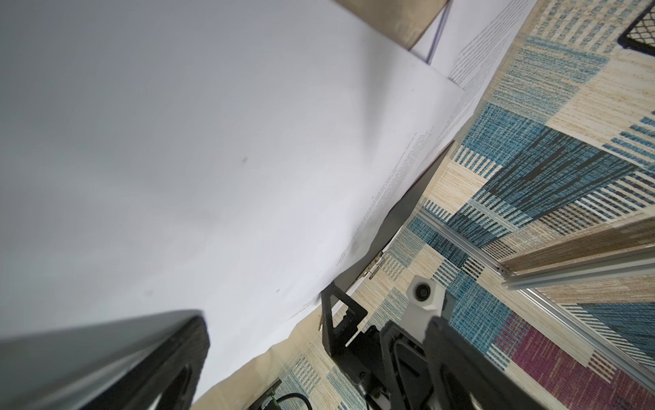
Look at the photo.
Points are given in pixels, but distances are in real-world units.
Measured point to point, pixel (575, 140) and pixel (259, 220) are 24.5 in apart.
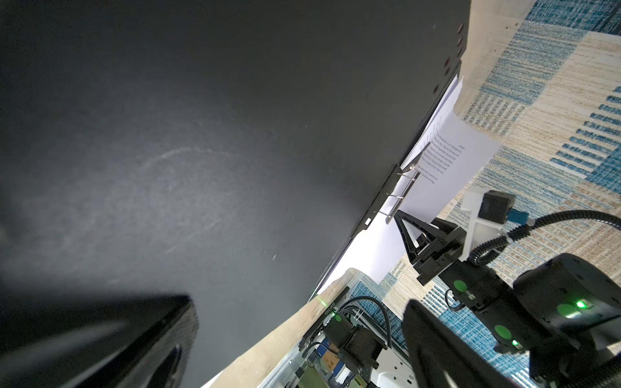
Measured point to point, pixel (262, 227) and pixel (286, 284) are 3.7 in apart.
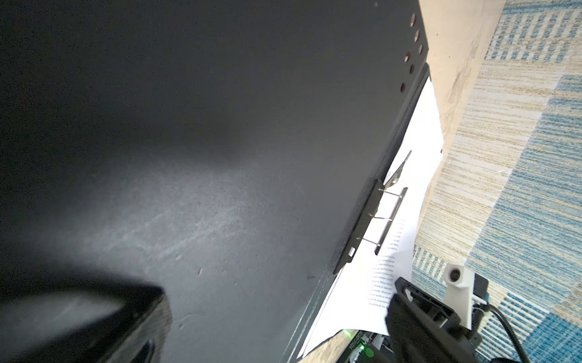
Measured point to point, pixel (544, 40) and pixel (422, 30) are 16.5 in apart.
